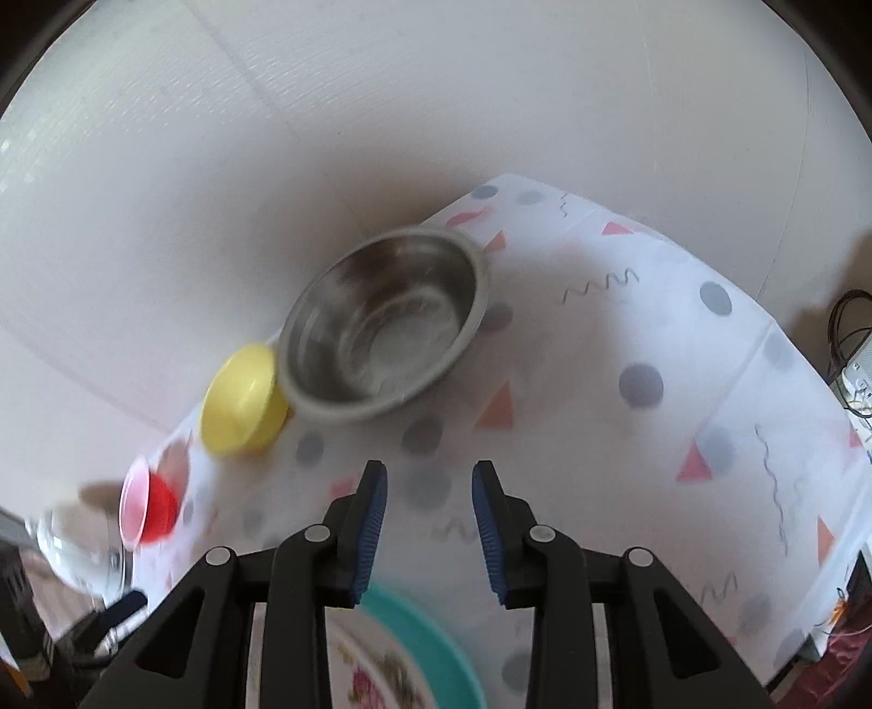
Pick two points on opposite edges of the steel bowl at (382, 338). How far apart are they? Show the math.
Physical size ≈ 17.2 cm
Edge pixels: (288, 398), (476, 249)
Size in pixels = √((476 - 288)² + (398 - 249)²) = 240 px
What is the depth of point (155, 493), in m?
0.273
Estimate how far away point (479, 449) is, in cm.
21.1
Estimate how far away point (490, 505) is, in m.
0.087
